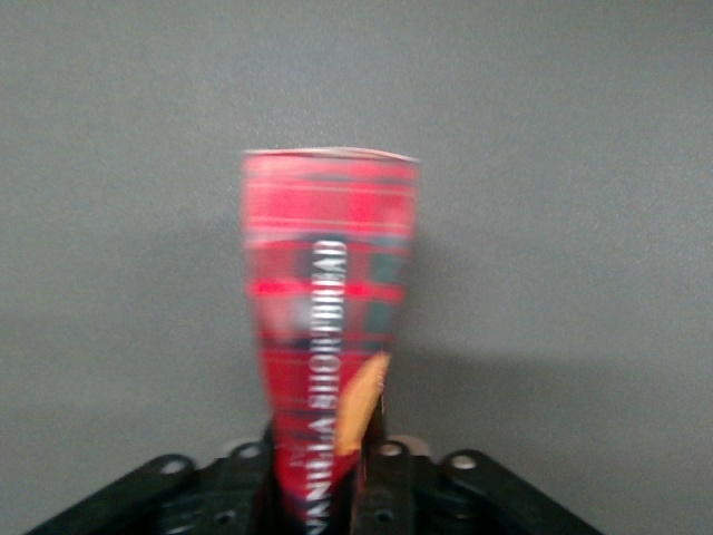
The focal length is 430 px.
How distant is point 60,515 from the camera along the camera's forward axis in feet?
0.304

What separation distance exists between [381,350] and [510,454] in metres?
0.132

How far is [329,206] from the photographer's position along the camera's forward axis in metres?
0.110

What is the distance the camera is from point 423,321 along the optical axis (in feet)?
0.680

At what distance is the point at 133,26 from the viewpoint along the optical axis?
204 millimetres

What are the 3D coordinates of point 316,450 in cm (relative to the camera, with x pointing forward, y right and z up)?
(11.0, -1.1, -4.5)

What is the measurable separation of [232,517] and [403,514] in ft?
0.111

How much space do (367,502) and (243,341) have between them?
0.433 ft

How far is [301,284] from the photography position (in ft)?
0.358

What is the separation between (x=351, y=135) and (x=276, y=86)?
0.043m

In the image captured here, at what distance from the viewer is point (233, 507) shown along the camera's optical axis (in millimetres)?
88

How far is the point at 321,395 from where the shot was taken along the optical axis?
0.362ft

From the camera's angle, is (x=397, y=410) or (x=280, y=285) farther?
(x=397, y=410)

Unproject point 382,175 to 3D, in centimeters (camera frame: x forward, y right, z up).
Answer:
(11.4, 0.6, 2.6)

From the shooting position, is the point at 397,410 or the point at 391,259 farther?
the point at 397,410

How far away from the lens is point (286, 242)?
4.34 inches

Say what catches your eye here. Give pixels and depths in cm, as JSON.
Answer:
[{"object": "box", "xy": [329, 301], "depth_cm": 10.9}]
